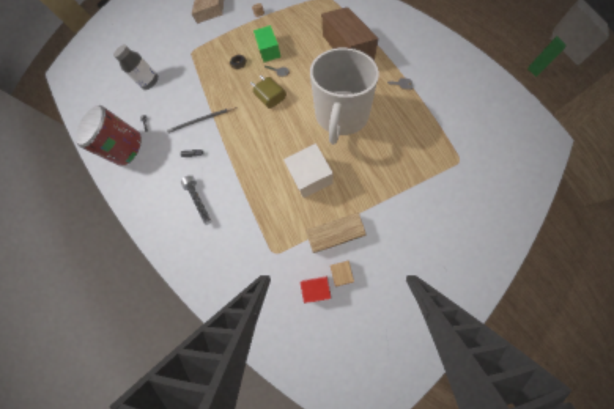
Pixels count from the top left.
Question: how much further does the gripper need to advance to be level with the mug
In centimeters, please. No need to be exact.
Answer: 26 centimetres

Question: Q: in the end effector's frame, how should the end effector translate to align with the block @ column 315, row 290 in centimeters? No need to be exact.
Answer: left: 2 centimetres, then down: 10 centimetres

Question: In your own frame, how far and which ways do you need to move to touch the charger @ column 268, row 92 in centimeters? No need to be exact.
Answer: left: 9 centimetres, then up: 15 centimetres, then forward: 27 centimetres

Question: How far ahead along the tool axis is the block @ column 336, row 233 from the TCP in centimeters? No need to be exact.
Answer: 18 centimetres

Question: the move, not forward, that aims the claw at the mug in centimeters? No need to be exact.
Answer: right: 2 centimetres, then up: 17 centimetres

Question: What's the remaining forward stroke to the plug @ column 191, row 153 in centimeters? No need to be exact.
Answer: 25 centimetres

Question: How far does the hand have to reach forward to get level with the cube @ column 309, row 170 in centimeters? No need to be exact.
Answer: 19 centimetres

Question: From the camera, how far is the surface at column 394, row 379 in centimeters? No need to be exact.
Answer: 33 centimetres

